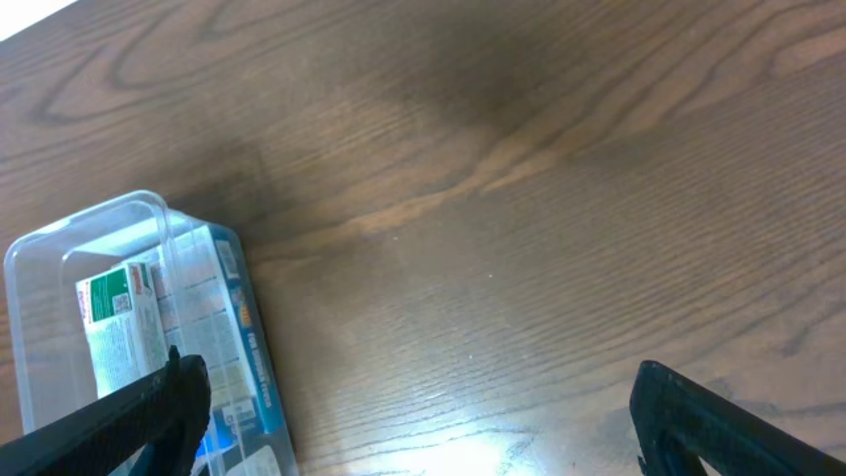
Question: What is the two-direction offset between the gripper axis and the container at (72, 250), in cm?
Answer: left by 26.5, down by 7.3

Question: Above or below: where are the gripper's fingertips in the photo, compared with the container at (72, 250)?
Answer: below

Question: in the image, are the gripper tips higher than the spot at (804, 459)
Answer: yes

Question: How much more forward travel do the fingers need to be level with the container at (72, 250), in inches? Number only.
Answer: 8.5

